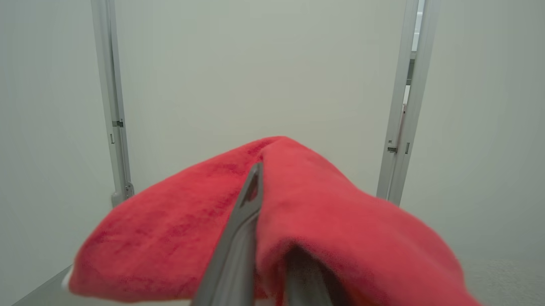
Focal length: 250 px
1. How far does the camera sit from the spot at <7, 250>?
Approximately 56.1 cm.
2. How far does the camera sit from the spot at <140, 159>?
Approximately 98.0 cm.
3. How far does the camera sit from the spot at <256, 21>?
Approximately 76.7 cm.
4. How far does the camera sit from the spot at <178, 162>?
Approximately 94.7 cm.
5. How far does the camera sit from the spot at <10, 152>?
Approximately 55.0 cm.
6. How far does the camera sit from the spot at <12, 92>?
Approximately 53.9 cm.
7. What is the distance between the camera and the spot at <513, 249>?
It's about 76.1 cm away.
